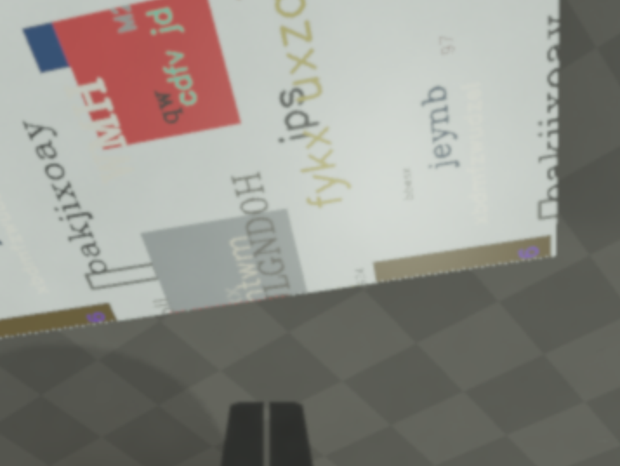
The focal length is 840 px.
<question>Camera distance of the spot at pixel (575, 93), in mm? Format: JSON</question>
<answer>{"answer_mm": 200}</answer>
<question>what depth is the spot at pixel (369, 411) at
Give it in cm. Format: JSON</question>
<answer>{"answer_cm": 26.7}</answer>
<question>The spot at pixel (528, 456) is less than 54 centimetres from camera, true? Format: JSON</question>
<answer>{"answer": true}</answer>
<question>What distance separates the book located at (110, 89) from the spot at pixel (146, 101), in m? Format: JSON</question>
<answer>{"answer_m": 0.008}</answer>
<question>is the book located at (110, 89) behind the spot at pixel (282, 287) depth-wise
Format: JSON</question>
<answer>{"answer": false}</answer>
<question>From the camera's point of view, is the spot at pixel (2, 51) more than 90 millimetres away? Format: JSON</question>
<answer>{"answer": true}</answer>
